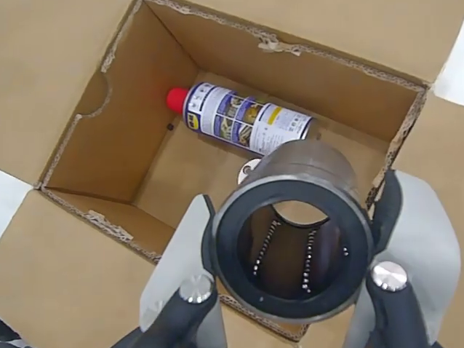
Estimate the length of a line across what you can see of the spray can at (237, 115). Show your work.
True size ~ 5.7 cm
Opposite edges: (229, 143), (244, 97)
Apparent size = sqrt((244 - 229)**2 + (143 - 97)**2) = 48 px
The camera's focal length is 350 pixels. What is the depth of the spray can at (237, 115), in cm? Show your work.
Distance = focal length * true size / apparent size = 350 * 5.7 / 48 = 41.6 cm
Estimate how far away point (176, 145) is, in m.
0.492
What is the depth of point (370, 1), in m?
0.288
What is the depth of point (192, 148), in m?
0.487
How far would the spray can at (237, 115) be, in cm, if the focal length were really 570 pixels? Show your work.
Distance = focal length * true size / apparent size = 570 * 5.7 / 48 = 67.7 cm
